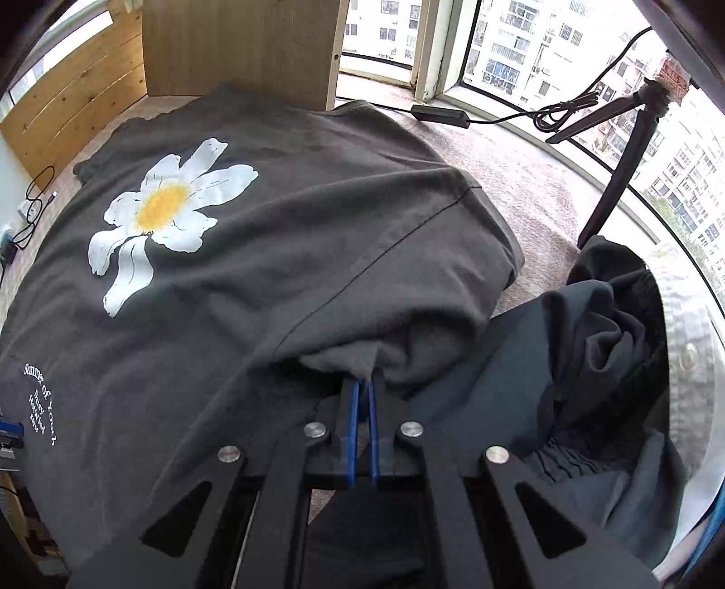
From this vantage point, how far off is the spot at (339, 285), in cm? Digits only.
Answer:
15.0
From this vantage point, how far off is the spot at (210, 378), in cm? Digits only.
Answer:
13.8
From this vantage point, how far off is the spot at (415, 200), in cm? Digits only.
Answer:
18.7
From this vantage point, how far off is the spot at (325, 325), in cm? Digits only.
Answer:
13.2
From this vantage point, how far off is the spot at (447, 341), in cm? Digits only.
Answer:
13.8
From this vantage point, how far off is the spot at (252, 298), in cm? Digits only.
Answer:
15.9
